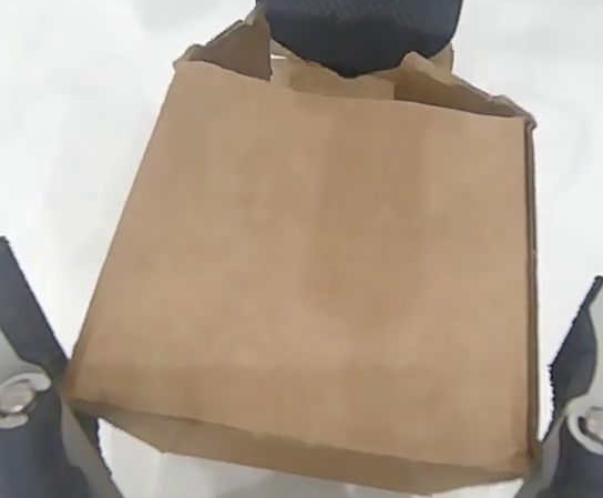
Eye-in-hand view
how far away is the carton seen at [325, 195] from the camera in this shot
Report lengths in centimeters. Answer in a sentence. The carton seen at [325, 195] is at a depth of 10.9 cm.
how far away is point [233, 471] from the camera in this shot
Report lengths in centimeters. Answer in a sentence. Point [233, 471] is at a depth of 15.8 cm.
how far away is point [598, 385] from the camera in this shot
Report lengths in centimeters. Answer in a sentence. Point [598, 385] is at a depth of 9.1 cm.
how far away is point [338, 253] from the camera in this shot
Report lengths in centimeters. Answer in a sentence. Point [338, 253] is at a depth of 10.3 cm.
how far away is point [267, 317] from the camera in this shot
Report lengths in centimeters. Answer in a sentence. Point [267, 317] is at a depth of 9.6 cm.
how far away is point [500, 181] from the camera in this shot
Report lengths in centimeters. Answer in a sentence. Point [500, 181] is at a depth of 11.3 cm.
